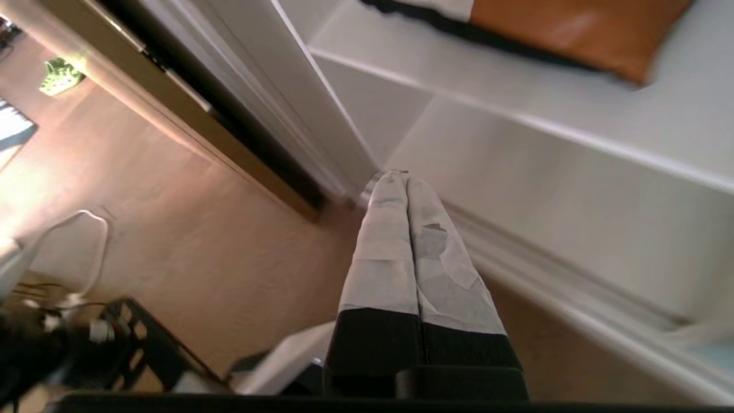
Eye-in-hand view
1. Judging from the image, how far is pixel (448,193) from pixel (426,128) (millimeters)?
202
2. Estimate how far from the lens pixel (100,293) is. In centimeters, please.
139.2
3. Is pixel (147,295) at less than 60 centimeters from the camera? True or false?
false
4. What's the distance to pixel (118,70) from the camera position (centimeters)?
61.0
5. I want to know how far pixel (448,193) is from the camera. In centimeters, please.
90.2
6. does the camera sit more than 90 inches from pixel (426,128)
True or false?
false
